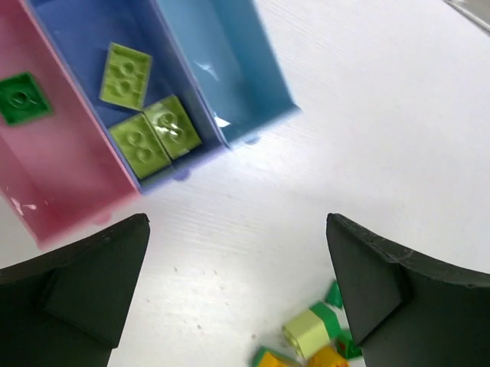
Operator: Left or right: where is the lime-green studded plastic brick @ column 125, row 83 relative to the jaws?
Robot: Left
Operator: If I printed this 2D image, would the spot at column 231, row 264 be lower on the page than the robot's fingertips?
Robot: Yes
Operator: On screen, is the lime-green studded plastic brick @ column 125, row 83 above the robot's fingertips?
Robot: Yes
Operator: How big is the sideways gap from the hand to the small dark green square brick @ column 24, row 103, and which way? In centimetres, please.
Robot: Left 16.2 centimetres
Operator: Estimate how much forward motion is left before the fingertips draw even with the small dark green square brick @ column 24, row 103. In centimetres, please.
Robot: 11.0 centimetres
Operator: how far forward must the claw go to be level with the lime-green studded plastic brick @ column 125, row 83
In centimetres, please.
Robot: 14.4 centimetres
